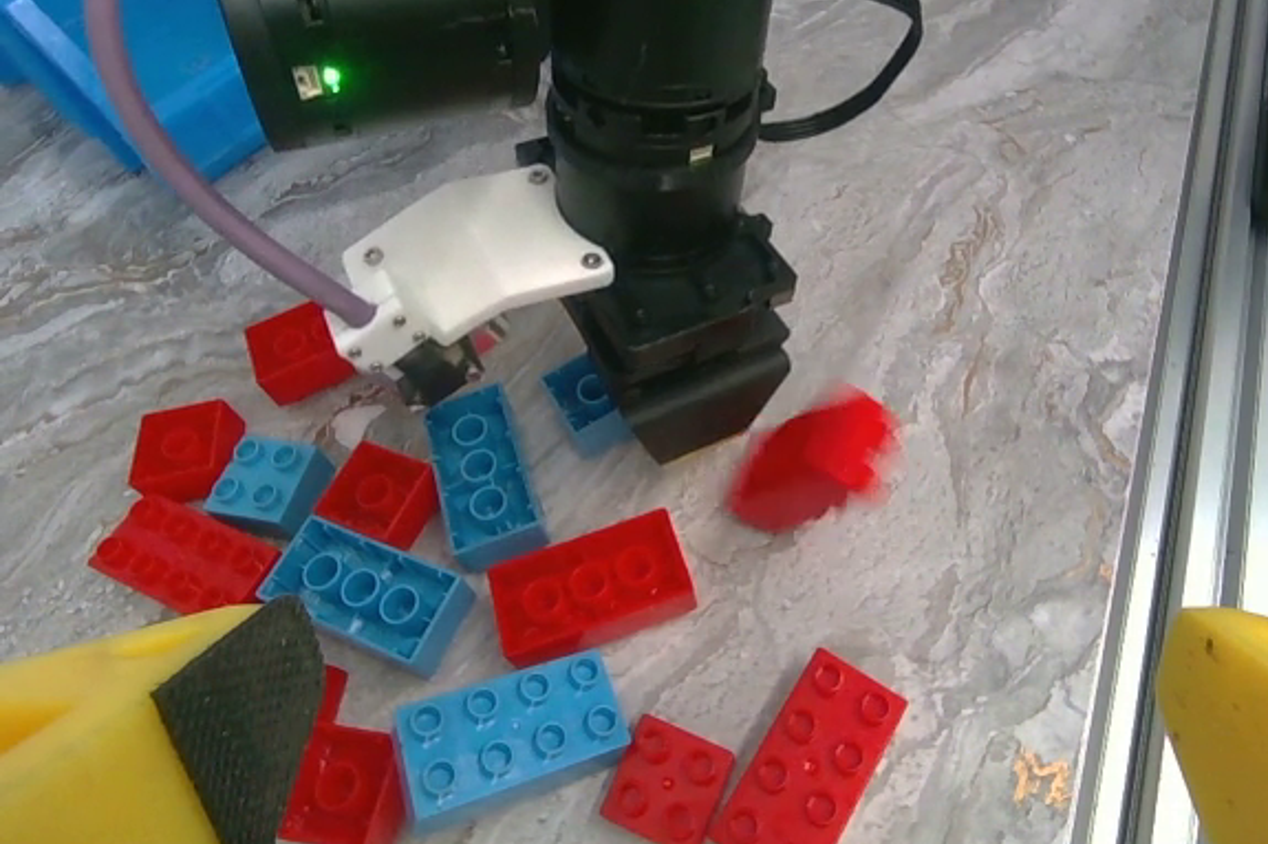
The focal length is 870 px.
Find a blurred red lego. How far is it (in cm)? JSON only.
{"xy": [814, 459], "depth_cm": 26.5}
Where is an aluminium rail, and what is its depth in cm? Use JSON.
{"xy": [1236, 243], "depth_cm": 38.3}
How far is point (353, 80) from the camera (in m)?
0.176
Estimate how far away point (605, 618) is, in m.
0.280
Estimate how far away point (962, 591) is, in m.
0.298
